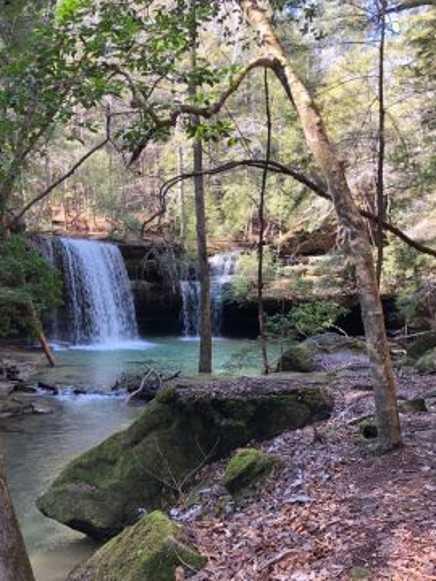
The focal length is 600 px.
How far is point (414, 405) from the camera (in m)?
6.178
